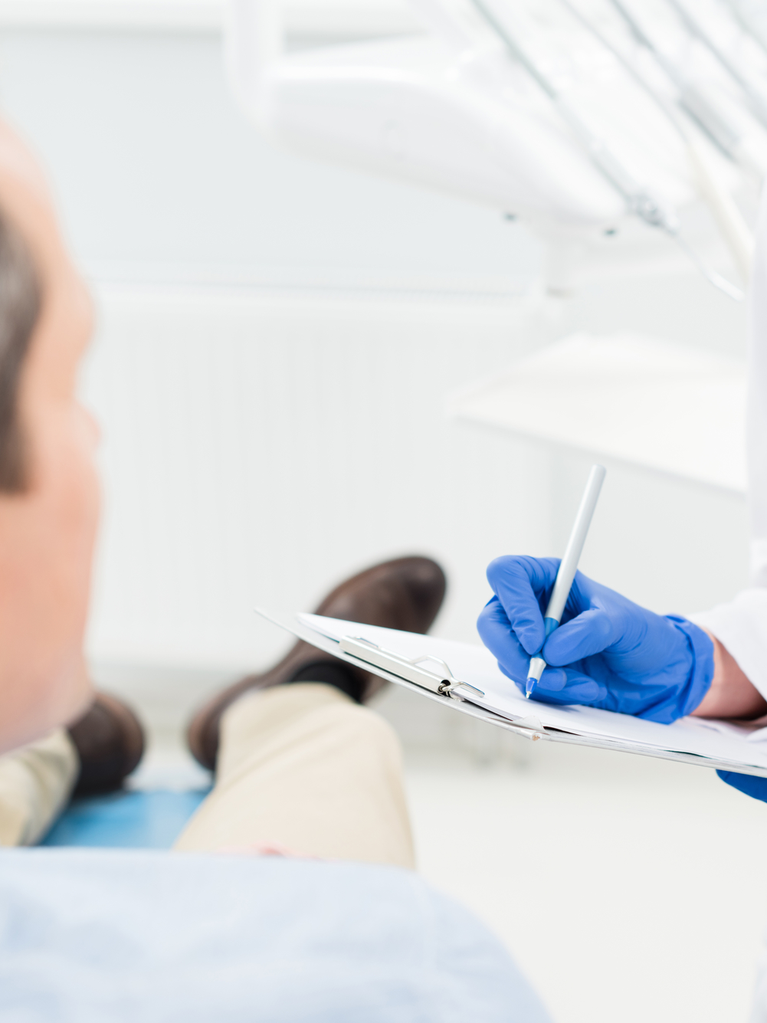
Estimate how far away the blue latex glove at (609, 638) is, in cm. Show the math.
Edges: (487, 574), (712, 679)
Real span ≈ 14.8 cm
Span in pixels = √((712 − 487)² + (679 − 574)²) = 248 px
Focal length ≈ 2120 px
Distance from the camera = focal length × real span ÷ span in pixels = 2120 × 14.8 ÷ 248 = 126.5 cm
